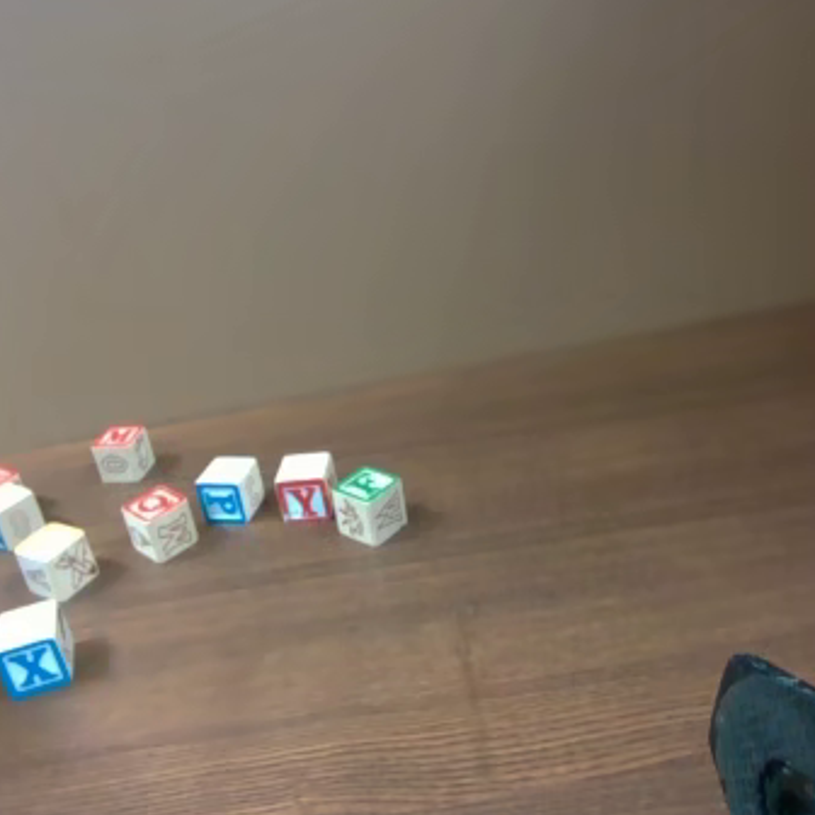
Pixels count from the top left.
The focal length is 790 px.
**Which of the blue-print cube at x=32, y=639 or the red-faced cube at x=306, y=474 would come nearer the other if slid rightward in the camera's view?
[A] the blue-print cube [B] the red-faced cube**
[A]

**If one person said the red-faced cube at x=306, y=474 is left of the blue-print cube at x=32, y=639 and another said the blue-print cube at x=32, y=639 is left of the red-faced cube at x=306, y=474, which claim would be right, the first claim or the second claim?
[A] the first claim [B] the second claim**
[B]

